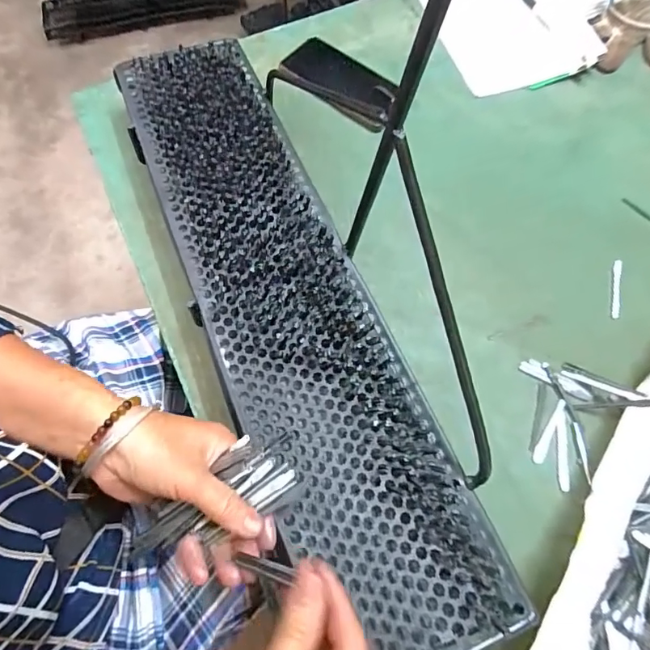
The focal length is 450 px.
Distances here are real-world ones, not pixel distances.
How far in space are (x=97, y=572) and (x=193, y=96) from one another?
0.442 m

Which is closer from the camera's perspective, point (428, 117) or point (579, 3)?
point (428, 117)

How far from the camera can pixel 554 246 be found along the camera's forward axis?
0.526 meters

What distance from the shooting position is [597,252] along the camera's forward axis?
1.723 feet

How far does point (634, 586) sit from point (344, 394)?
272 millimetres

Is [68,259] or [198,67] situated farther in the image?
[68,259]

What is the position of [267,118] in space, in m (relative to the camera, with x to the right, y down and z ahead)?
(-0.060, -0.210, 0.437)

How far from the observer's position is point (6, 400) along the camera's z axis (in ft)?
0.904

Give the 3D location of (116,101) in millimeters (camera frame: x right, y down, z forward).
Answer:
(-254, -272, 503)

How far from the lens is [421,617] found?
326mm

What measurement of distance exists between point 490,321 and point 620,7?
53.8 cm

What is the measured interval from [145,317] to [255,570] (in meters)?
0.326

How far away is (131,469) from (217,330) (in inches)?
5.36

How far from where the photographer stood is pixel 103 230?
1117mm

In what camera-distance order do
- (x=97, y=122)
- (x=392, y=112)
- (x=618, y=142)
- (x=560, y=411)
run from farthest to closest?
(x=618, y=142)
(x=97, y=122)
(x=560, y=411)
(x=392, y=112)

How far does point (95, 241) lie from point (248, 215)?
88.9 cm

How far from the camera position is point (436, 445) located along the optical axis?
36.4 centimetres

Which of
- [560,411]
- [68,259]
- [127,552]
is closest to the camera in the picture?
[127,552]

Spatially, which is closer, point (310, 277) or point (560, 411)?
point (310, 277)

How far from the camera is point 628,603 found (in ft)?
1.295

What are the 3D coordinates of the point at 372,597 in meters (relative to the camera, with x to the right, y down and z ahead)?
(0.030, 0.184, 0.328)

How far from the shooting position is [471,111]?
57.1cm

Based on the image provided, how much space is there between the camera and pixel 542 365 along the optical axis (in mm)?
467
